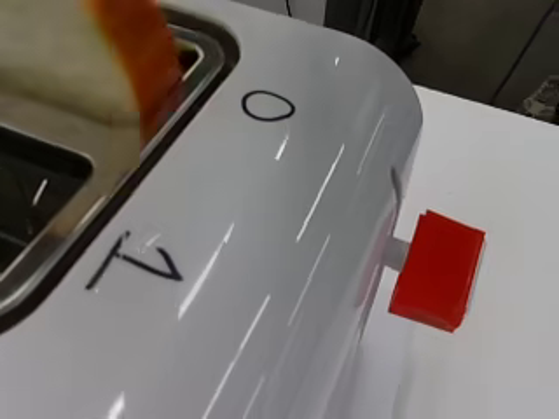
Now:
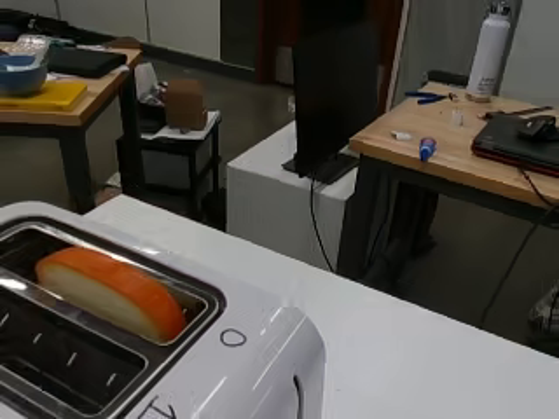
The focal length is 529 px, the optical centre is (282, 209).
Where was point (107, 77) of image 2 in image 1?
out of view
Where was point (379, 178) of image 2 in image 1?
out of view
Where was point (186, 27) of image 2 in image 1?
out of view
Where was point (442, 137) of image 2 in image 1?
out of view
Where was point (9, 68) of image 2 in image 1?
out of view
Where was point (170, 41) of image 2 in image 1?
out of view
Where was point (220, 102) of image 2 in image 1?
out of view
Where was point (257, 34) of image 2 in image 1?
out of view
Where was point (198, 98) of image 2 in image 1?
out of view
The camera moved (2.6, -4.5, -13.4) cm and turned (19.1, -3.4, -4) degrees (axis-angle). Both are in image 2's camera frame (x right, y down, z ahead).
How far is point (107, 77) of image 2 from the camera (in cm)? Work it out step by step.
Same point in image 1: out of view, so can't triangulate
Estimated depth: about 148.6 cm
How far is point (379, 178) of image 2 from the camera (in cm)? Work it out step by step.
Same point in image 1: out of view, so can't triangulate
Estimated depth: about 128.0 cm
